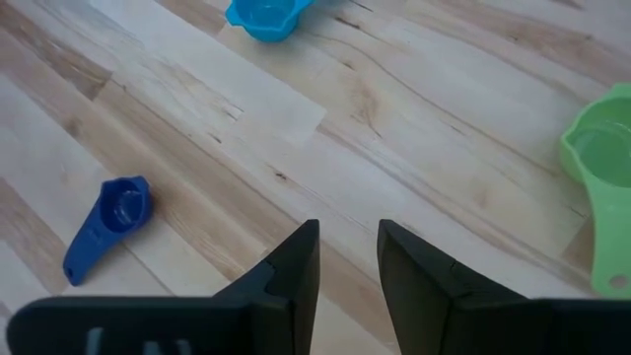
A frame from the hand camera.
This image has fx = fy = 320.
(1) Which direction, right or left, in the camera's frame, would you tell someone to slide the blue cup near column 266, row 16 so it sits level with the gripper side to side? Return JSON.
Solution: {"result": "right"}
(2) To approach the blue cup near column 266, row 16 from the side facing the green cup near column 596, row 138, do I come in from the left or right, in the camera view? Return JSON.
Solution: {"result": "right"}
